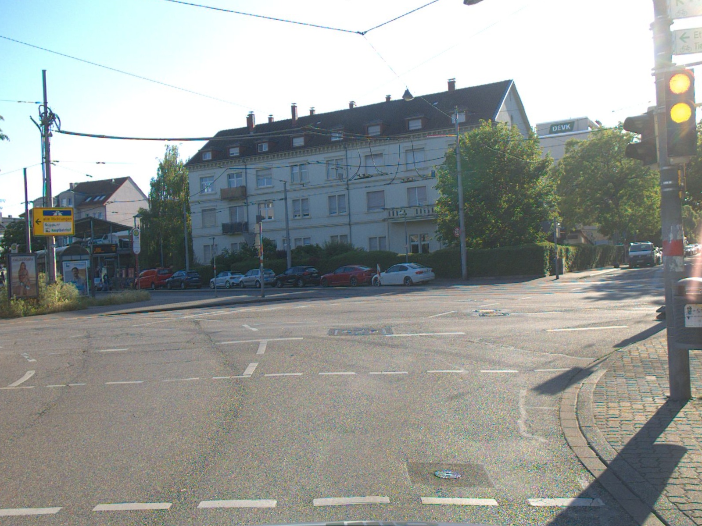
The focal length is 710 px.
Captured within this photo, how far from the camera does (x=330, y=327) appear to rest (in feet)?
48.5

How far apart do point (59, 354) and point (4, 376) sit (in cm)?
233

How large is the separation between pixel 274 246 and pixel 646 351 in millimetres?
54619

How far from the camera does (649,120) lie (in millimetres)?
7248

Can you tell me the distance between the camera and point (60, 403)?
8040 millimetres

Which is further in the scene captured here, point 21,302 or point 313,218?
point 313,218

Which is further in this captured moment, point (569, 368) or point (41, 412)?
point (569, 368)

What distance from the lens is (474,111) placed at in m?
67.4

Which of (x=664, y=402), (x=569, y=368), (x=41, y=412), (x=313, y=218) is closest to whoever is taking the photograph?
(x=664, y=402)

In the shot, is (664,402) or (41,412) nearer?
(664,402)

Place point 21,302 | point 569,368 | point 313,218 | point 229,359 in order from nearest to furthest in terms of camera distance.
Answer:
point 569,368 < point 229,359 < point 21,302 < point 313,218

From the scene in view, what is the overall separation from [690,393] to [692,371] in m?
1.45

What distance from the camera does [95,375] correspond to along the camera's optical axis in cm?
999

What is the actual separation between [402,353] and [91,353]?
5.69m

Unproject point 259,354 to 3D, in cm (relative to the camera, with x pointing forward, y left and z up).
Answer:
(1117, 144, -138)

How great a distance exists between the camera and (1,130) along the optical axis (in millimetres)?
32175

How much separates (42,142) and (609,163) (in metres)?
63.2

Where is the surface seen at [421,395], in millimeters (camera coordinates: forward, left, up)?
(7799, -774, -1391)

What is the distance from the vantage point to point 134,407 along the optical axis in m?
7.57

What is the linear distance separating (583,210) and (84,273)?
187 ft

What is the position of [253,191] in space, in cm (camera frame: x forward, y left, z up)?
(7734, 1066, 749)

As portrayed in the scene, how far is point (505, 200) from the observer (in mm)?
48640

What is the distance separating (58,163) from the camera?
32356mm
